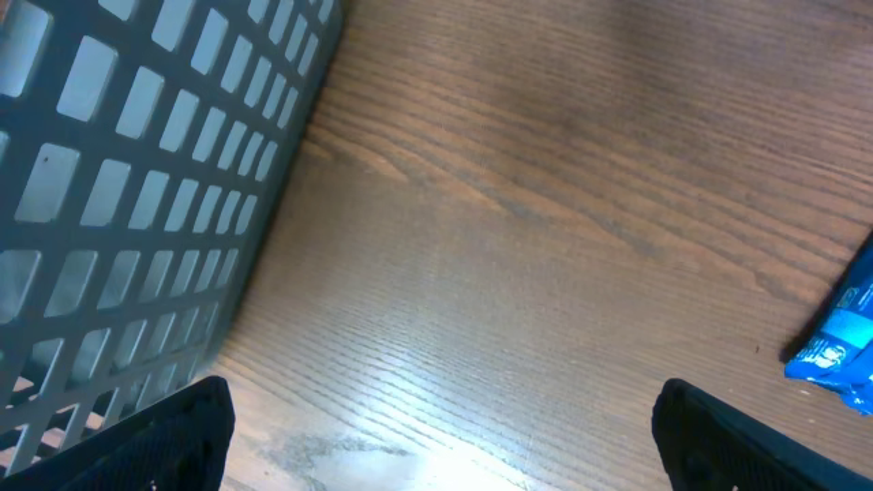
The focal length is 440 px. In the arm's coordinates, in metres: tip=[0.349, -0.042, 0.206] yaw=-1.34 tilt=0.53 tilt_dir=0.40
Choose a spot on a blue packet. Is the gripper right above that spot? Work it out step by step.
Blue packet: at (832, 362)
Spot straight below the gripper: (469, 314)
Error right in the picture: about 0.221 m
Error up in the picture: about -0.023 m
Picture right, in the arm's axes = (cos(yaw), sin(yaw)) = (cos(-1.34), sin(-1.34)) = (0.229, -0.973)
Picture up, in the arm's axes = (-sin(yaw), cos(yaw)) = (0.973, 0.229)
Move = error right * picture right + error up * picture up = 0.221 * (0.229, -0.973) + (-0.023) * (0.973, 0.229) = (0.028, -0.220) m
Target = tip + move = (0.349, -0.042) + (0.028, -0.220) = (0.377, -0.262) m
Length of the move = sqrt(0.028^2 + (-0.220)^2) = 0.222 m
Lined up (within 0.02 m)? 0.222 >= 0.02, so no
